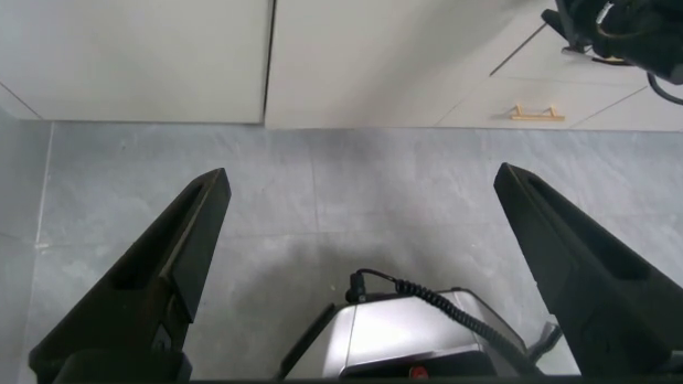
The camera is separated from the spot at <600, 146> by 43in.
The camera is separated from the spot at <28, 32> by 17in.
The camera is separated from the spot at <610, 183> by 42in.
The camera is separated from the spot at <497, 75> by 25in.
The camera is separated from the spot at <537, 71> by 25in.
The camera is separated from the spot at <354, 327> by 22in.
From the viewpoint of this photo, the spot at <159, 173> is 30in away.
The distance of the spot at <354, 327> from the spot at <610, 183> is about 39in.
